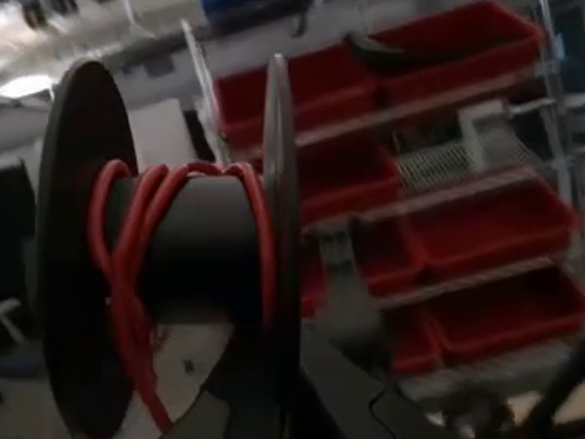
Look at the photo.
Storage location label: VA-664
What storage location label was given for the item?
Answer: The storage location label is VA-664.
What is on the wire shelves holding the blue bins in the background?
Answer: The bins on those shelves are red, not blue, and one at the top has a dark, curved object lying across it.
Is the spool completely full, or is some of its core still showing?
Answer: It is not full, as much of its core is still showing.
Which object has the greater depth, the surface at (459,229) or the black spool located at (160,251)?
Answer: the surface at (459,229)
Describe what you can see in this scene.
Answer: A dark spool with a few loops of cord around it is close to the camera. Behind it are shelves holding several open bins, tilted in the view. The image is dim and the background is blurry.
